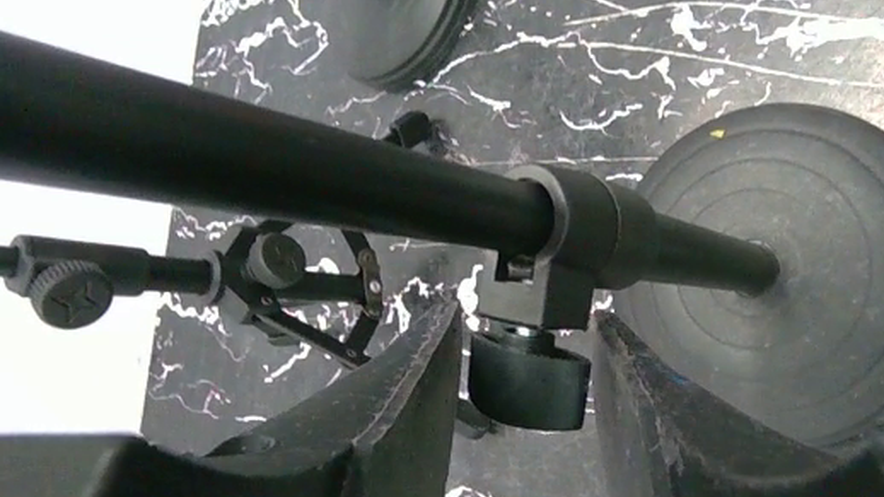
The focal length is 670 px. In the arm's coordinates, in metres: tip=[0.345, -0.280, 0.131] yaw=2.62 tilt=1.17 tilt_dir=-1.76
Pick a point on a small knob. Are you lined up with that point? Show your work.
Small knob: at (70, 294)
Spot straight below the gripper: (704, 338)
Offset right in the picture ≈ -0.147 m
Offset up in the picture ≈ 0.011 m
Picture right, in the arm's axes = (cos(yaw), sin(yaw)) = (cos(2.62), sin(2.62)) = (-0.867, 0.498)
Picture up, in the arm's axes = (-sin(yaw), cos(yaw)) = (-0.498, -0.867)
Move = offset right * picture right + offset up * picture up = -0.147 * (-0.867, 0.498) + 0.011 * (-0.498, -0.867) = (0.122, -0.083) m
Target = tip + move = (0.345, -0.280) + (0.122, -0.083) = (0.467, -0.363) m
Length of the move = sqrt(0.122^2 + (-0.083)^2) = 0.148 m
Lined up (within 0.02 m)? 0.148 >= 0.02, so no
